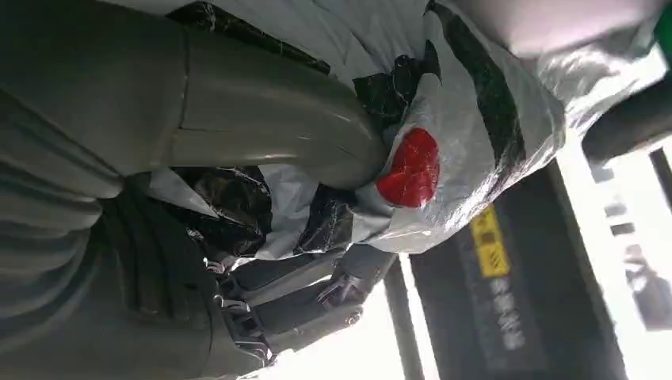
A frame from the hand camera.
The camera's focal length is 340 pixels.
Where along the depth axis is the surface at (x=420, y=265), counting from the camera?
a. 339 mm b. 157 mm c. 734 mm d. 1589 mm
a
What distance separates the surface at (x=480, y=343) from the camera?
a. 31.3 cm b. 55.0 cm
a
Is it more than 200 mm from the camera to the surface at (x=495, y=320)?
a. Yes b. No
a
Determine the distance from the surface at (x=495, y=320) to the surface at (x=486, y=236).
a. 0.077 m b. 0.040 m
a
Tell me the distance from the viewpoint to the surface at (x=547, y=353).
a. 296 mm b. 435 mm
a
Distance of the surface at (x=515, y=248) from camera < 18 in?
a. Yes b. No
a
